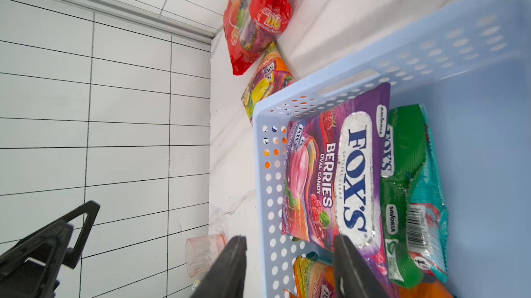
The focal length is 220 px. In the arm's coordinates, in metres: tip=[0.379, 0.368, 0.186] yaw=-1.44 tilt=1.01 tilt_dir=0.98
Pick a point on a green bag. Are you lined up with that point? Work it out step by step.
Green bag: at (403, 199)
Going straight down, the gripper lands at: (410, 206)
Gap right in the picture ~ -0.004 m
Gap up in the picture ~ 0.005 m
Picture right, in the arm's axes = (cos(yaw), sin(yaw)) = (cos(-1.44), sin(-1.44)) = (0.130, -0.991)
Picture up, in the arm's axes = (-sin(yaw), cos(yaw)) = (0.991, 0.130)
Move = gap right * picture right + gap up * picture up = -0.004 * (0.130, -0.991) + 0.005 * (0.991, 0.130) = (0.004, 0.005) m
Target = tip + move = (0.379, 0.368) + (0.004, 0.005) = (0.383, 0.373) m
Length of the move = sqrt(0.004**2 + 0.005**2) = 0.006 m
Lined up (within 0.02 m)? 0.006 < 0.02, so yes
